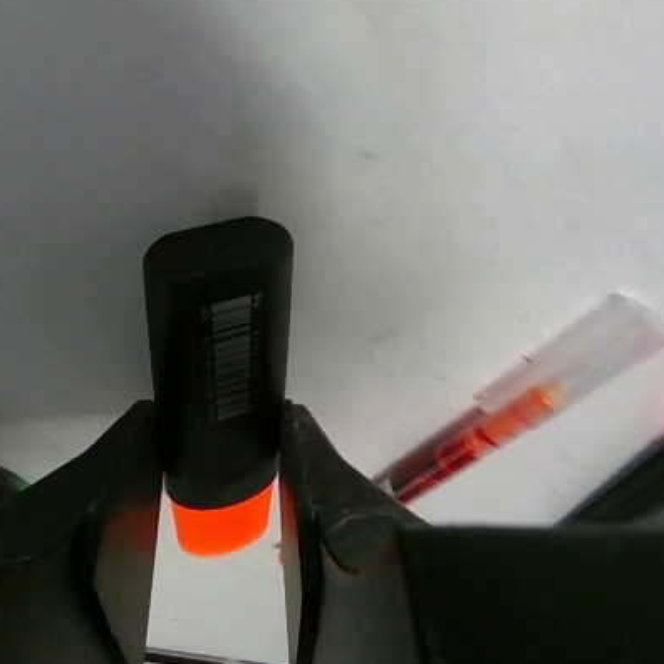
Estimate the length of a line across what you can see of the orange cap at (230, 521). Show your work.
Actual size ≈ 2.2 cm
Endpoints: (176, 530), (269, 515)
Size in the image = √((269 - 176)² + (530 - 515)²) = 94 px
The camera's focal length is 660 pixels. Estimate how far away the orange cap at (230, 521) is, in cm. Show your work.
Distance = focal length · actual size / size in the image = 660 · 2.2 / 94 = 15.4 cm
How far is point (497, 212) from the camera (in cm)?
12.1
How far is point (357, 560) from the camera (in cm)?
6.1
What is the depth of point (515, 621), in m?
0.032
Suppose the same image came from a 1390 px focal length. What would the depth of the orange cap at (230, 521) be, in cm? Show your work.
Distance = focal length · actual size / size in the image = 1390 · 2.2 / 94 = 32.5 cm
